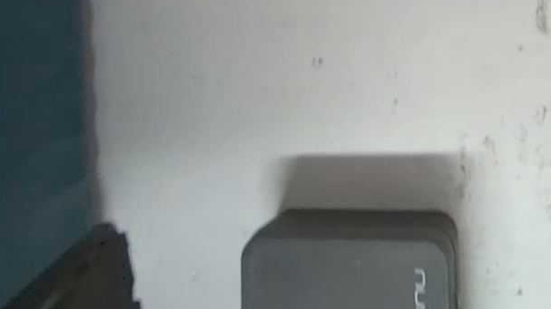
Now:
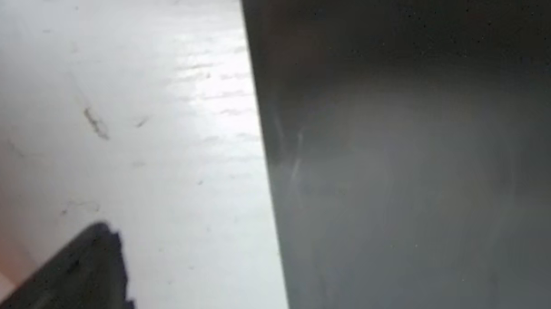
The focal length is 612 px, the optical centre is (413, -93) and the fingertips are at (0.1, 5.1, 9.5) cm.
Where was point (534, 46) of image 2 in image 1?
out of view
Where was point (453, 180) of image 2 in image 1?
out of view
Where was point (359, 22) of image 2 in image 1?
[301, 308]
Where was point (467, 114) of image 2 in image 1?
out of view
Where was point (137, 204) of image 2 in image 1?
out of view
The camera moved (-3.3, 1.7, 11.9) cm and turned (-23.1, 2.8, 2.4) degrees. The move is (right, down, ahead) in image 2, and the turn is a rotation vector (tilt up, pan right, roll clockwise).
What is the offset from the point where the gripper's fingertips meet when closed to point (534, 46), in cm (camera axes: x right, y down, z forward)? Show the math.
Match in image 1: out of view, so can't triangulate
Depth by eye ≈ 9.6 cm
Right of the camera ≈ 1.9 cm
Down from the camera ≈ 2.0 cm
From the fingertips = (right, down, depth) - fingertips = (1.9, 2.0, 9.6) - (0.1, 5.1, 9.5) = (1.8, -3.1, 0.1) cm
Between the fingers? no
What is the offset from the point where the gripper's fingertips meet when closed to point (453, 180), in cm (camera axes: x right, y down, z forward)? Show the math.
Match in image 1: out of view, so can't triangulate
Depth by eye ≈ 10.3 cm
Right of the camera ≈ 0.7 cm
Down from the camera ≈ 4.3 cm
From the fingertips = (right, down, depth) - fingertips = (0.7, 4.3, 10.3) - (0.1, 5.1, 9.5) = (0.6, -0.8, 0.8) cm
Between the fingers? maybe
